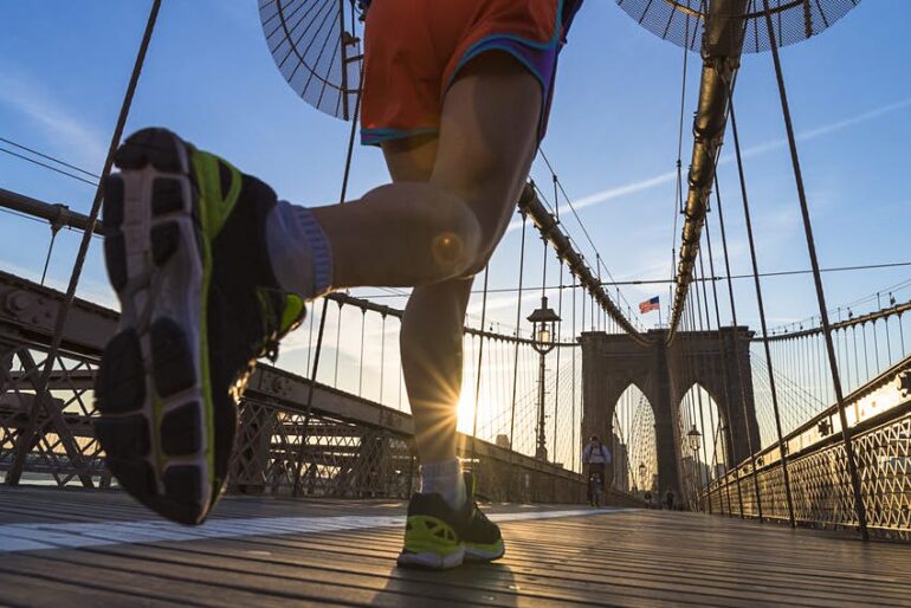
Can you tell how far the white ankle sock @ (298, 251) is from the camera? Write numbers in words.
twenty-six inches
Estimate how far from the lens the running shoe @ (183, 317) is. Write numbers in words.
twenty-four inches
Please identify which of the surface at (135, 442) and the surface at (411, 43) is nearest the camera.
the surface at (135, 442)
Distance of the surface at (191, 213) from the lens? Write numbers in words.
twenty-four inches
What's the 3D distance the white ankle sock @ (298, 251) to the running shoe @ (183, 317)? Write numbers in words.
four inches
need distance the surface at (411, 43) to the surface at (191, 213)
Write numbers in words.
fourteen inches
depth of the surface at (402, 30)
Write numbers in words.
thirty-four inches
